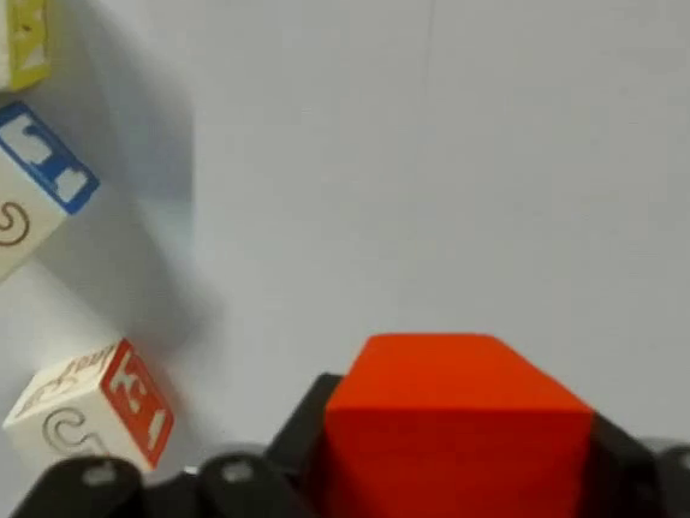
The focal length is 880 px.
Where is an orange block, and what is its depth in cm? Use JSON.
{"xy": [447, 474], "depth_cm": 13.9}
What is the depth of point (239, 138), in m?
0.230
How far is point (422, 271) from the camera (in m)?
0.240
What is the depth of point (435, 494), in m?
0.140
